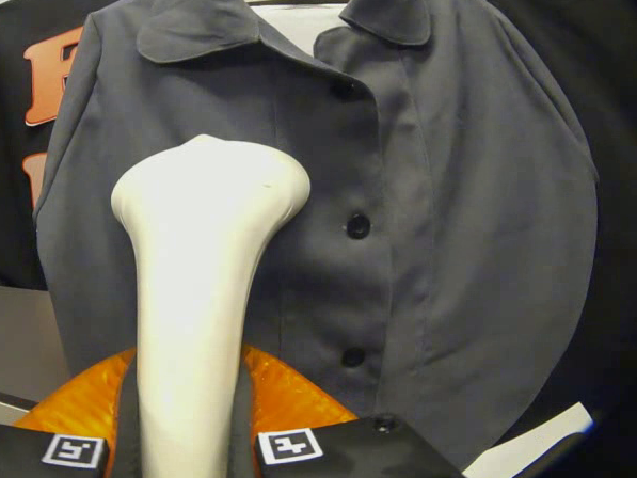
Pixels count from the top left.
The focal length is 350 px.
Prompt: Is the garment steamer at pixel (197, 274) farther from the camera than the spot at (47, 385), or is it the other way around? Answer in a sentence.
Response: Between the garment steamer at pixel (197, 274) and the spot at (47, 385), the object deeper in the scene is the spot at (47, 385).

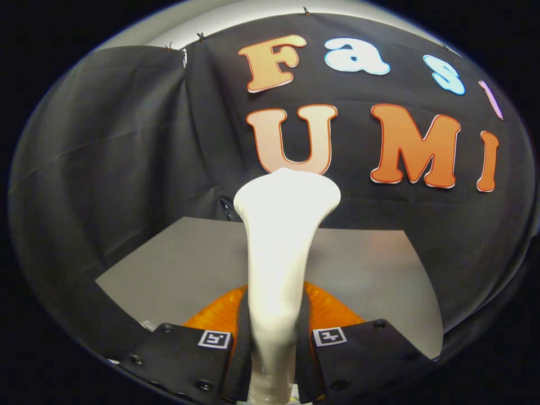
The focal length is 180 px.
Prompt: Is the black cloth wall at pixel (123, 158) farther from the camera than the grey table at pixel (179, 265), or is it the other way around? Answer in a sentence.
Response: Between the black cloth wall at pixel (123, 158) and the grey table at pixel (179, 265), the object deeper in the scene is the black cloth wall.

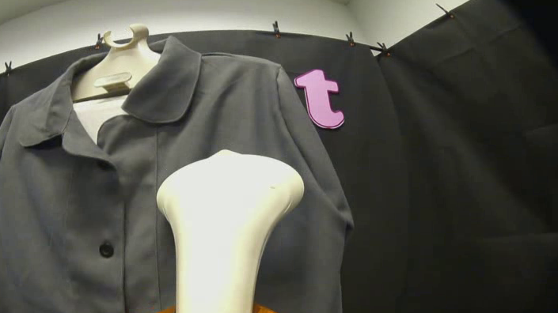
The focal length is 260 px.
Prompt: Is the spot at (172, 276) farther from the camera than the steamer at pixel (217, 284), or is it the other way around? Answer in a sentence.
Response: Between the spot at (172, 276) and the steamer at pixel (217, 284), the object deeper in the scene is the spot at (172, 276).

